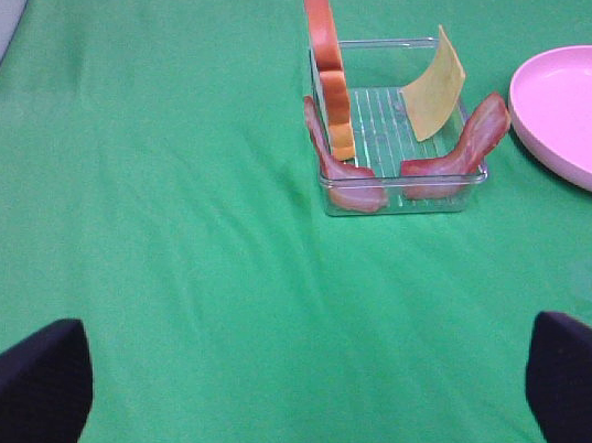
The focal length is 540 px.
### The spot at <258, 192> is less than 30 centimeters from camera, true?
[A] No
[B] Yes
[A] No

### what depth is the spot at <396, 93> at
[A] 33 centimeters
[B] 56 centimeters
[B] 56 centimeters

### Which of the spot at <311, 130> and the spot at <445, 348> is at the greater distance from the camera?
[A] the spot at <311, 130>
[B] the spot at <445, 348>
[A] the spot at <311, 130>

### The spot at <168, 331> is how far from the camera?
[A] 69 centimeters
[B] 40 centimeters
[B] 40 centimeters

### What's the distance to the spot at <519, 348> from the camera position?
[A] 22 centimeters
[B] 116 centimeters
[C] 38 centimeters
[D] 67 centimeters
[C] 38 centimeters

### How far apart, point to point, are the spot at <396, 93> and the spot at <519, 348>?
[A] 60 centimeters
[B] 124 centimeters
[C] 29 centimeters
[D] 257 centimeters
[C] 29 centimeters

